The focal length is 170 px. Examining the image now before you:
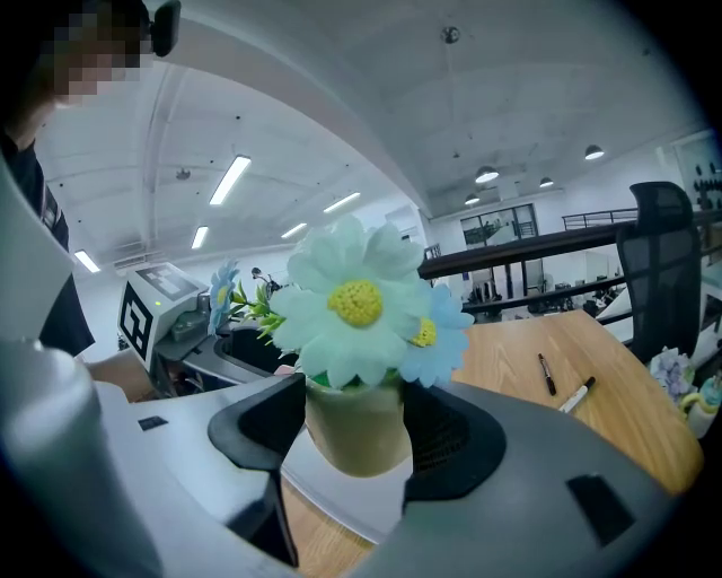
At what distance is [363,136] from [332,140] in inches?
93.67

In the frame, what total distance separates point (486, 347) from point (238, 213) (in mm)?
6001

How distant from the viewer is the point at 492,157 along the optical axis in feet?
11.793

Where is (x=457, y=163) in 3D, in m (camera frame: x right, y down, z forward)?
(2.931, -3.719, 3.897)

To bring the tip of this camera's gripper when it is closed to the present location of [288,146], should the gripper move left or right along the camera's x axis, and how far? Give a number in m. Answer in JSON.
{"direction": "left", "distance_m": 1.299}

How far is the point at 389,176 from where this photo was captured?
212.0 cm

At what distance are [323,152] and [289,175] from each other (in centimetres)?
102.6

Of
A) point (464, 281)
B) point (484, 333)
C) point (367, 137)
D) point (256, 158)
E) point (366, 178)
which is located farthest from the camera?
point (464, 281)

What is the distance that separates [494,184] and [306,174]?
19.871ft

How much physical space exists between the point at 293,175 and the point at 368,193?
7.344ft

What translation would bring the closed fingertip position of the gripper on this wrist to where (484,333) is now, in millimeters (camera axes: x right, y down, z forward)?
(429, 91, 375)

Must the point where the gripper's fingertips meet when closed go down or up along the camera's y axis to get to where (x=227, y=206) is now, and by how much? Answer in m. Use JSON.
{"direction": "up", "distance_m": 2.292}

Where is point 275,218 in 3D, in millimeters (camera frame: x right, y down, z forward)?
(-2917, -2579, 5544)

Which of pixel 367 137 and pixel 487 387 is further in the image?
pixel 367 137

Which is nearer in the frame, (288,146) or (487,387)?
(487,387)

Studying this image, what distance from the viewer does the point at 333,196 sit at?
503.1cm

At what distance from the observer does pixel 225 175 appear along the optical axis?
5.652 ft

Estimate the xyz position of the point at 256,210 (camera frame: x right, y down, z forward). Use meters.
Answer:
(-3.087, -2.452, 4.543)

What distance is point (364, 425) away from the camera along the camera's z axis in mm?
78

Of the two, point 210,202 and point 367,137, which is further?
point 210,202

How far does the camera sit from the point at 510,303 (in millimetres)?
547

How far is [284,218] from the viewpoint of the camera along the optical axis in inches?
229.61

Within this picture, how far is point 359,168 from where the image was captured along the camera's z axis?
421.2 centimetres

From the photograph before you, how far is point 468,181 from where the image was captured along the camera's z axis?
4.894 m

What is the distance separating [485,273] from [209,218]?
1025.5cm

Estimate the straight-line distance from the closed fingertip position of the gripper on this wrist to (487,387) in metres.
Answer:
0.386

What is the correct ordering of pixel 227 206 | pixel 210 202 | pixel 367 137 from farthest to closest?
pixel 227 206
pixel 210 202
pixel 367 137
